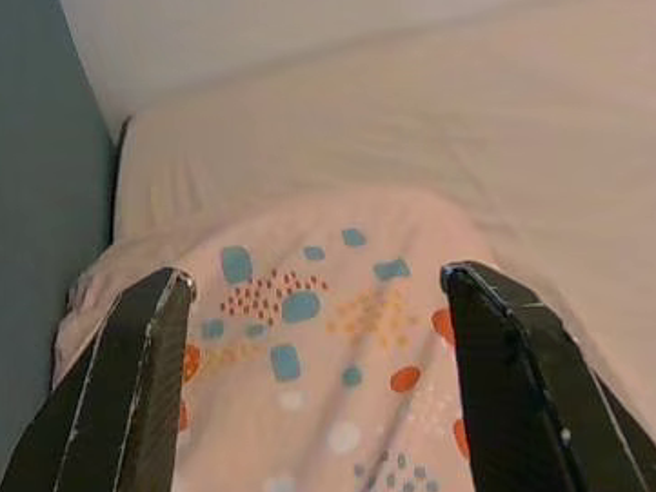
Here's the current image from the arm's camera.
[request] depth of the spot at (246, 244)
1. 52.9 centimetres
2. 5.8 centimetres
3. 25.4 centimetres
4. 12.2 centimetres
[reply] 1
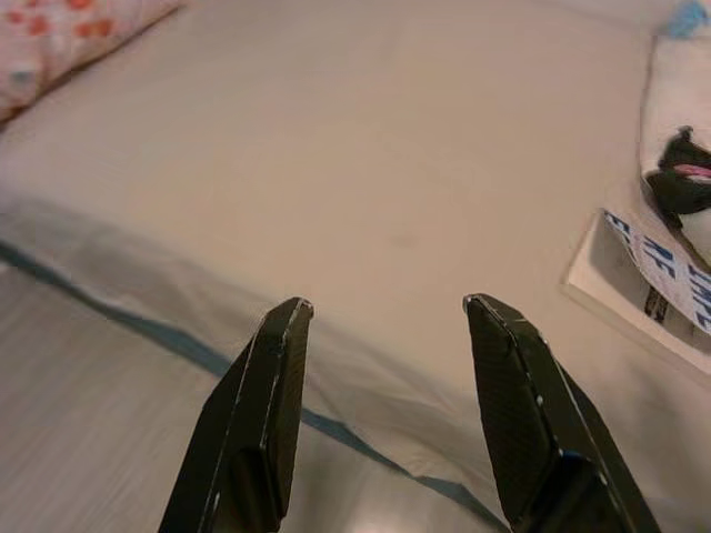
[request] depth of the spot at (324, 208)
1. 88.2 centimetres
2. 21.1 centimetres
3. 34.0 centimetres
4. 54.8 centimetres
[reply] 4
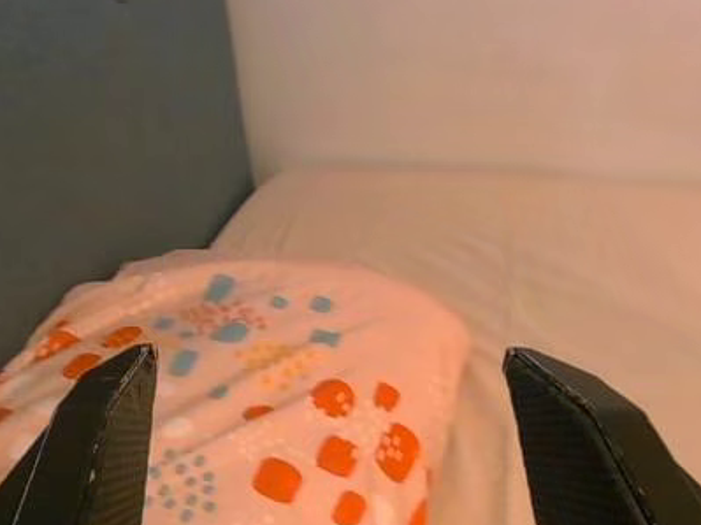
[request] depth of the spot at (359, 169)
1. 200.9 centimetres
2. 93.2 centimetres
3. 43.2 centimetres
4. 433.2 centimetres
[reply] 2
